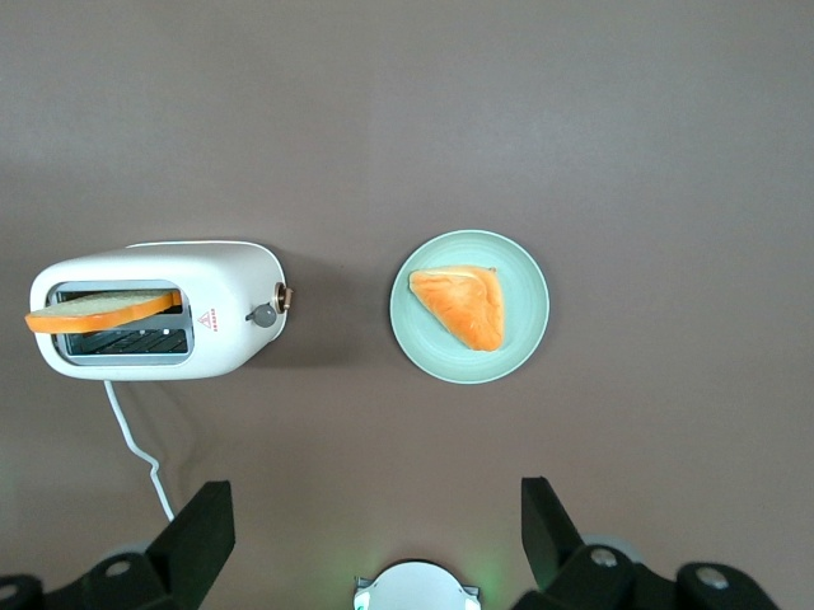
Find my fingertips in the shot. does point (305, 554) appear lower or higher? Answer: lower
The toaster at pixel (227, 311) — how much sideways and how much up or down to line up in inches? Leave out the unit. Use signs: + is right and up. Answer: (-6.9, +0.2)
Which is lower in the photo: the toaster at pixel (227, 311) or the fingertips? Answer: the fingertips
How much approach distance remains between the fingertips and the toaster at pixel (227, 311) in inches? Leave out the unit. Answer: 13.0
